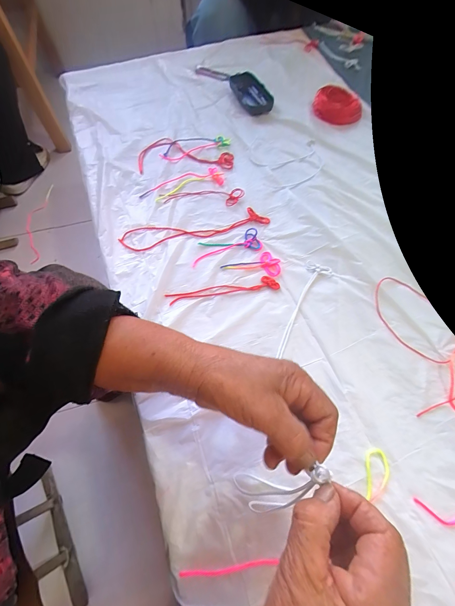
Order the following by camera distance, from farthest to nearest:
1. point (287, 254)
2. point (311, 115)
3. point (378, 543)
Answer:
1. point (311, 115)
2. point (287, 254)
3. point (378, 543)

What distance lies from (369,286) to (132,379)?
12.31 inches

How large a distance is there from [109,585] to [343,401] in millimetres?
623

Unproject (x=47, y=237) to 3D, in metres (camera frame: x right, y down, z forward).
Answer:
(-0.617, -0.225, 0.960)

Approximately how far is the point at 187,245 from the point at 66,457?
0.601 metres

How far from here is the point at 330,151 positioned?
50.8cm

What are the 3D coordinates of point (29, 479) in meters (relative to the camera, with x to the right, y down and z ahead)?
(-0.216, 0.193, 0.306)

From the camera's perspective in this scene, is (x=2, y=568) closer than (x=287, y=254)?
Yes

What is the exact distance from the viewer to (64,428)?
68.2cm

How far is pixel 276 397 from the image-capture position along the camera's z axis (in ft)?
0.643

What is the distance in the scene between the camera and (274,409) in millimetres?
188

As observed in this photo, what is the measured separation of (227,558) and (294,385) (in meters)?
0.182

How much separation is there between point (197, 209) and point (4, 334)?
0.315m

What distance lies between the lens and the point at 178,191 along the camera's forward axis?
45.8cm

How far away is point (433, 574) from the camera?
0.818 ft

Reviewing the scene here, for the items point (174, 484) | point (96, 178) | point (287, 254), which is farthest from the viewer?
point (96, 178)

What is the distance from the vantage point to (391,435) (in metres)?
0.299

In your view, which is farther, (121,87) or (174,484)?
(121,87)

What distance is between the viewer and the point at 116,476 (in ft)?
2.124

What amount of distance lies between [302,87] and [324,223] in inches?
15.00

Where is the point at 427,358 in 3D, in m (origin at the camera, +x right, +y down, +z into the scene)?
(0.238, 0.066, 0.333)

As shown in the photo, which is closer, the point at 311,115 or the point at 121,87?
the point at 311,115

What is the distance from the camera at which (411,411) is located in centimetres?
31.1
